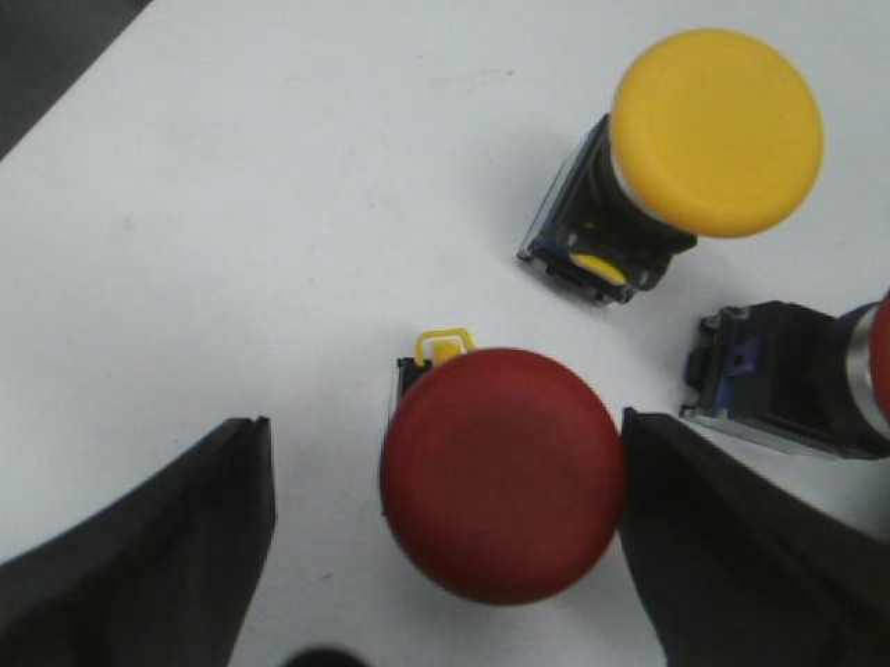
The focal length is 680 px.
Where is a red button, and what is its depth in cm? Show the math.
Pixel: (502, 466)
Edge pixels: (503, 349), (503, 603)
Apparent size = 603 - 349 = 254 px
True size: about 3.7 cm
Depth = focal length * true size / apparent size = 680 * 3.7 / 254 = 9.9 cm
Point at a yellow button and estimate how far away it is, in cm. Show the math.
Pixel: (715, 124)
Edge pixels: (611, 132), (821, 132)
Apparent size = 821 - 611 = 210 px
True size: about 3.7 cm
Depth = focal length * true size / apparent size = 680 * 3.7 / 210 = 12.0 cm
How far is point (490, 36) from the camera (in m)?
0.199
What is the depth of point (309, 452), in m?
0.172
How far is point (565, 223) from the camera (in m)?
0.152
